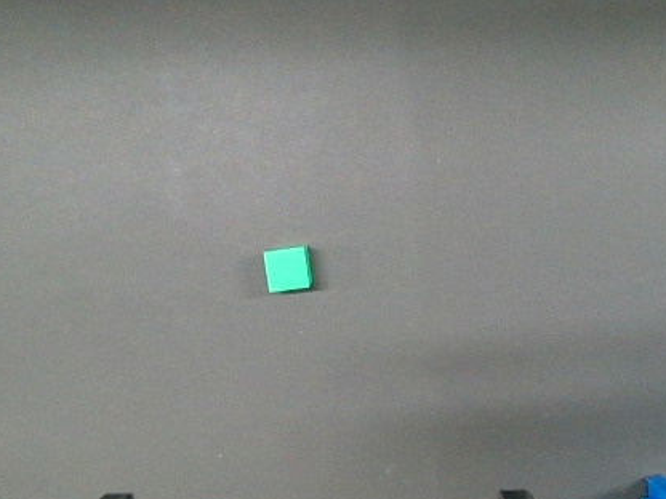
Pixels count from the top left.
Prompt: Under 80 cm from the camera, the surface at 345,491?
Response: Yep.

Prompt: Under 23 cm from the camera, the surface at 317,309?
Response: Nope.

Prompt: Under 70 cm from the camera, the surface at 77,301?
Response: Yep.

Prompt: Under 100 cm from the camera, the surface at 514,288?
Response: Yep.

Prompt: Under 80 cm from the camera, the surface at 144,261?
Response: Yep.

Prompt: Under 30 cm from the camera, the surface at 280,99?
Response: Nope.

